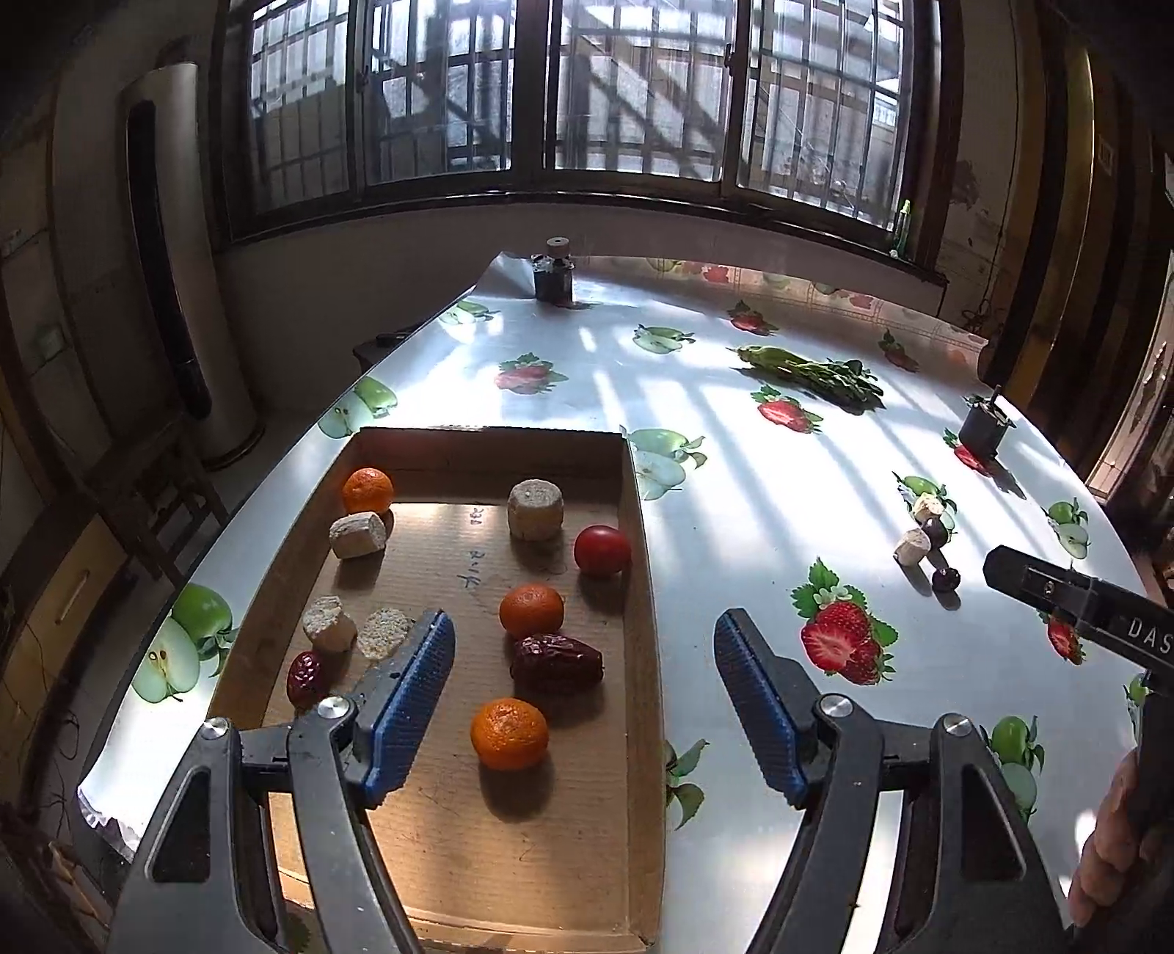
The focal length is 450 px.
Q: Seen from the wrist camera, is moving the tallest toward the small red date located at column 307, row 677 a move to the right or to the left?
1) right 2) left
A: 2
Q: Horizontal direction for moving the small red date located at column 307, row 677 to the red tomato located at column 602, row 550? (left/right)
1) left 2) right
A: 2
Q: To get the orange located at column 508, row 732 over to the small red date located at column 307, row 677, would it have to go right or left in the image?
1) right 2) left
A: 2
Q: Would getting the tallest to the orange located at column 508, row 732 involve moving it closer to the camera or farther from the camera?
1) farther 2) closer
A: 2
Q: Down or up in the picture: which way must the tallest go to end up at the small red date located at column 307, row 677?
1) up 2) down
A: 2
Q: The tallest is the goal: which vertical direction on screen gets the orange located at column 508, row 732 there?
1) up 2) down
A: 1
Q: Down or up in the picture: which way must the dark red date located at column 556, row 663 go to end up at the tallest?
1) down 2) up
A: 2
Q: Compared with the dark red date located at column 556, row 663, is the small red date located at column 307, row 677 on the right or the left in the picture?
1) left 2) right
A: 1
